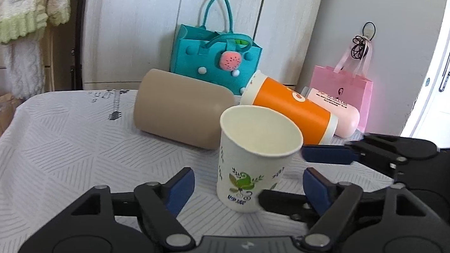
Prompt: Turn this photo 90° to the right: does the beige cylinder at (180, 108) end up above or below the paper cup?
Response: Above

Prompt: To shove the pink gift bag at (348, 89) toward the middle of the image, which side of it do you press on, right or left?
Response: Right

